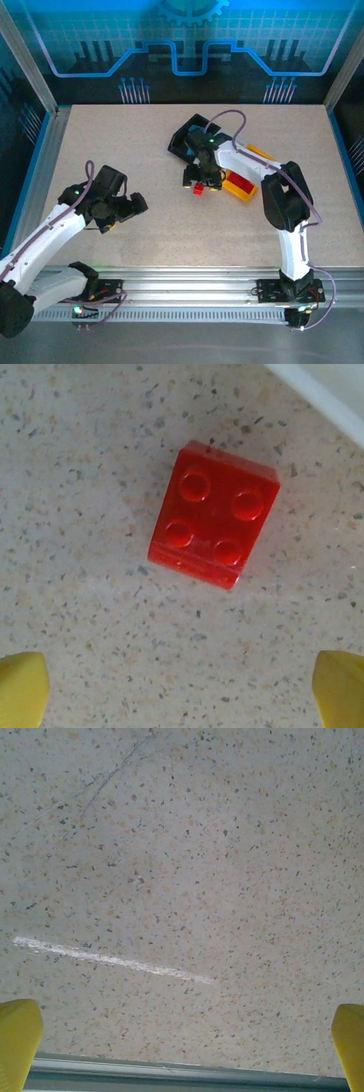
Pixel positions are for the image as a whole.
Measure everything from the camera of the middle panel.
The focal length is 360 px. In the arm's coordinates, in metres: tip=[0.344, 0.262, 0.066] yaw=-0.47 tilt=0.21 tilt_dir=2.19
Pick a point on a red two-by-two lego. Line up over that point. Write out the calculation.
Red two-by-two lego: at (215, 516)
Spot straight below the gripper: (203, 577)
Error right in the image ≈ 0.006 m
Error up in the image ≈ 0.032 m
Image right, in the arm's axes = (cos(yaw), sin(yaw)) = (cos(-0.47), sin(-0.47)) = (0.892, -0.453)
Image up, in the arm's axes = (-sin(yaw), cos(yaw)) = (0.453, 0.892)
Move = error right × image right + error up × image up = 0.006 × (0.892, -0.453) + 0.032 × (0.453, 0.892) = (0.020, 0.026) m
Target = tip + move = (0.344, 0.262) + (0.020, 0.026) = (0.364, 0.288) m
Length of the move = √(0.020² + 0.026²) = 0.033 m
Lined up before moving (within 0.02 m)? 0.033 ≥ 0.02, so no
